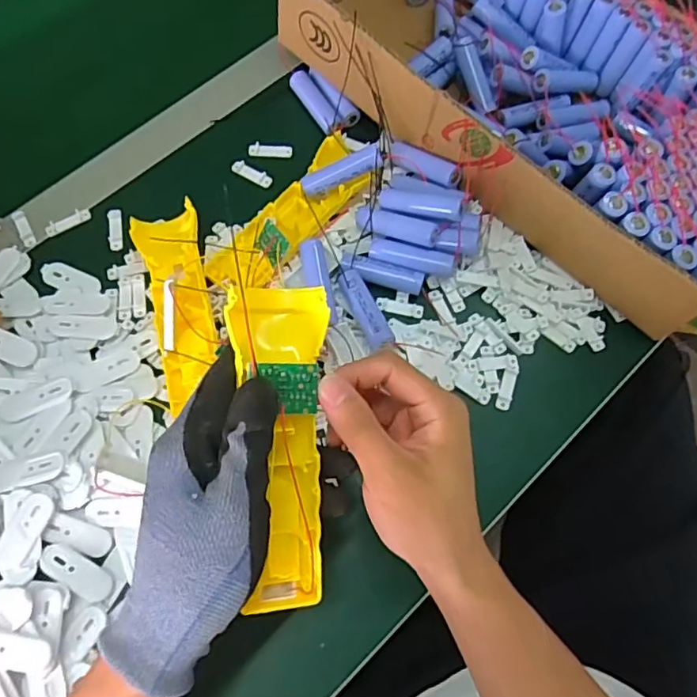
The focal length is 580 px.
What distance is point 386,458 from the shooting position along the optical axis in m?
0.28

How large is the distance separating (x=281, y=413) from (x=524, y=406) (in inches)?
8.49

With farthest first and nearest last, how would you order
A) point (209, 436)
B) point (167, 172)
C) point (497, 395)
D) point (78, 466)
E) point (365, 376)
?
point (167, 172)
point (497, 395)
point (78, 466)
point (365, 376)
point (209, 436)

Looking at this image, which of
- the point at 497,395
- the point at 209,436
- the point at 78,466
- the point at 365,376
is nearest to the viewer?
the point at 209,436

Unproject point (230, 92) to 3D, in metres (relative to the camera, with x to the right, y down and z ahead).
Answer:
(-0.104, -0.226, 0.507)

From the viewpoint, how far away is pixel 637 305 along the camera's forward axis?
0.42 m

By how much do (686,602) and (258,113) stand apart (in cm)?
57.0

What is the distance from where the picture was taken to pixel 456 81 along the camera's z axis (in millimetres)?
500

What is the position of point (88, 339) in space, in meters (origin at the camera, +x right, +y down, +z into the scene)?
(-0.192, -0.007, 0.424)

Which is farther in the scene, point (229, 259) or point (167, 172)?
point (167, 172)

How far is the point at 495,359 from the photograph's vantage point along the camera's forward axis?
433 mm

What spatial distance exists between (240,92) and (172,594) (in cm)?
42.2

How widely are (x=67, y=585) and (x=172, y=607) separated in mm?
163

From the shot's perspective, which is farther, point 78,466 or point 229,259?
point 229,259

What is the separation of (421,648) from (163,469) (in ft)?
0.97

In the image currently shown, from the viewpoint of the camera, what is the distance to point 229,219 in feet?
1.53

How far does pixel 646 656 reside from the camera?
0.49 metres

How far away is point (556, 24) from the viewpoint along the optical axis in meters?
0.47

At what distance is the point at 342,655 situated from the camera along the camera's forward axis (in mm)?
372

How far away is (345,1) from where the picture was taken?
1.774 ft

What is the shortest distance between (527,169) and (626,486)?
0.32m

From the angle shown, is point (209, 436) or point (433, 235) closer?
point (209, 436)

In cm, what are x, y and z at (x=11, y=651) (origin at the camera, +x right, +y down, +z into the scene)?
(-20.0, 18.0, 33.9)
